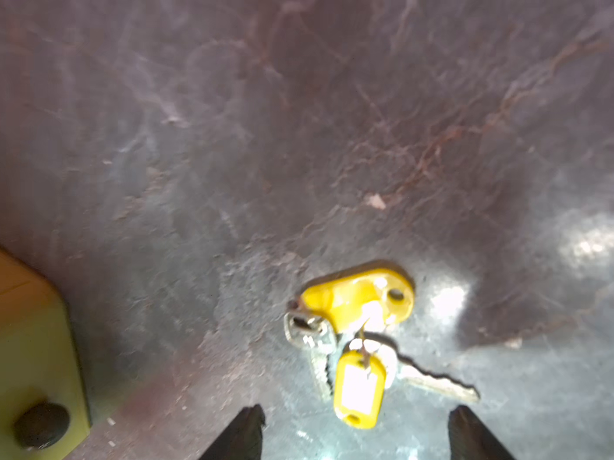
Prompt: Along the approach direction, how far is the drawer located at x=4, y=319 past the fingertips?
Response: 7.3 cm

Prompt: Along the approach direction, how far is the keys past the fingertips?
Response: 3.1 cm

Prompt: Along the approach direction, how far is the dark knob past the fingertips?
Response: 7.2 cm

Prompt: Find how much the dark knob is above or below the end effector axis, per the wrist camera.
Response: down: 10.4 cm

